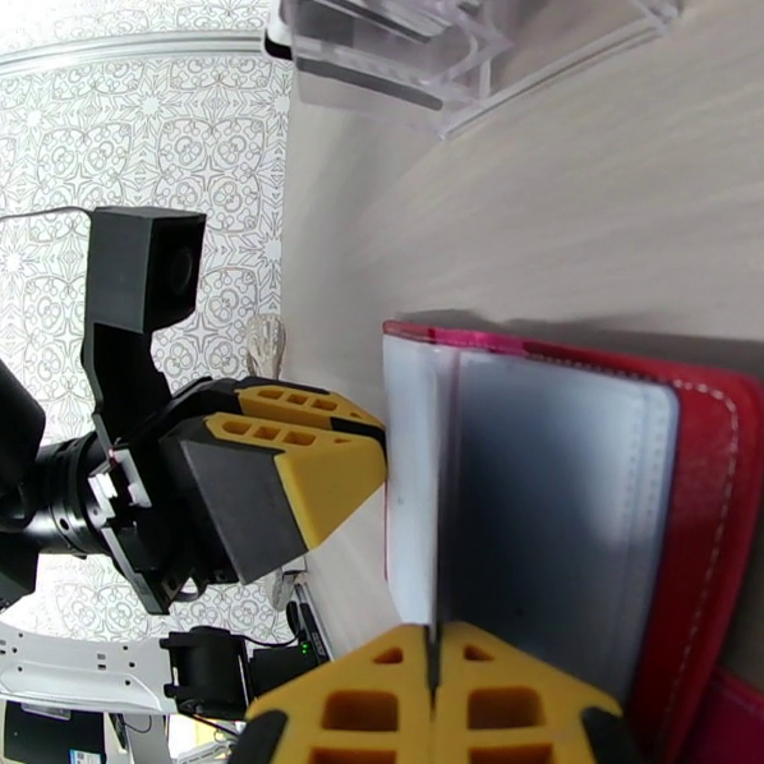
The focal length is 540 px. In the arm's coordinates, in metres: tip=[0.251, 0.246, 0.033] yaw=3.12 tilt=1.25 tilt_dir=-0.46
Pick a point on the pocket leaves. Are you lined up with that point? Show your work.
Pocket leaves: at (547, 525)
Spot straight below the gripper: (529, 632)
Offset right in the picture ≈ 0.003 m
Offset up in the picture ≈ 0.024 m
Picture right, in the arm's axes = (cos(yaw), sin(yaw)) = (cos(3.12), sin(3.12)) = (-1.000, 0.022)
Picture up, in the arm's axes = (-sin(yaw), cos(yaw)) = (-0.022, -1.000)
Move = offset right · picture right + offset up · picture up = 0.003 · (-1.000, 0.022) + 0.024 · (-0.022, -1.000) = (-0.004, -0.024) m
Goal = tip + move = (0.251, 0.246) + (-0.004, -0.024) = (0.247, 0.222) m
Length of the move = √((-0.004)² + (-0.024)²) = 0.024 m
Lined up (within 0.02 m)? 0.024 ≥ 0.02, so no
